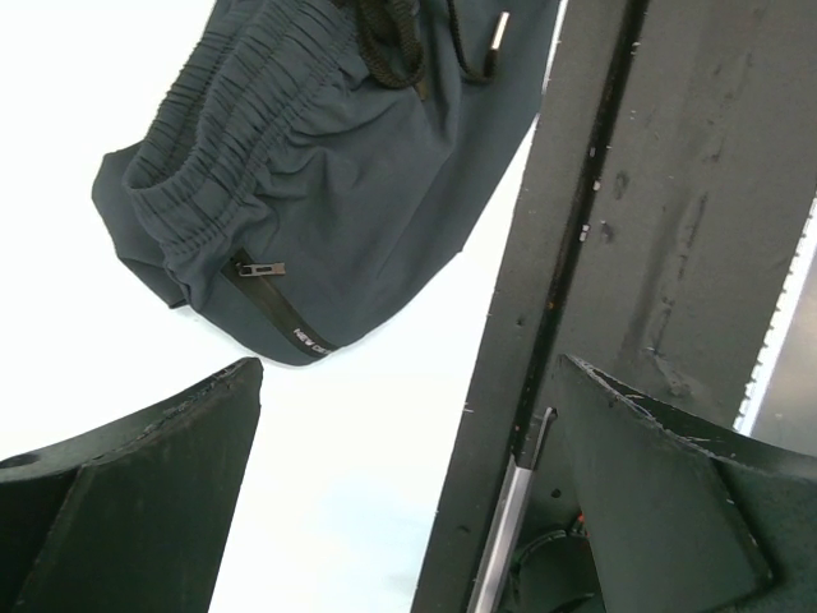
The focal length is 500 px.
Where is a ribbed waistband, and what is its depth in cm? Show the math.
Position in the image: (257, 67)
Edge pixels: (178, 79), (272, 142)
Apparent size = √((272 - 178)² + (142 - 79)²) = 113 px
Physical size ≈ 5.3 cm
Depth = focal length × physical size / apparent size = 500 × 5.3 / 113 = 23.5 cm
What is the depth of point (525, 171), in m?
0.297
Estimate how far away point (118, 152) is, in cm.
25.9
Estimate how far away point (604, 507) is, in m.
0.112
